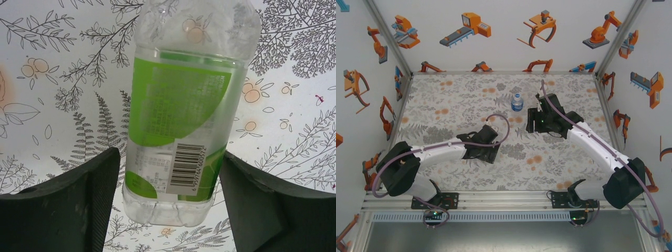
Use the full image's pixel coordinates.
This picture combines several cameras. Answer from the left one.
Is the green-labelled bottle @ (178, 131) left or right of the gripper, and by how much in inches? 0.2 inches right.
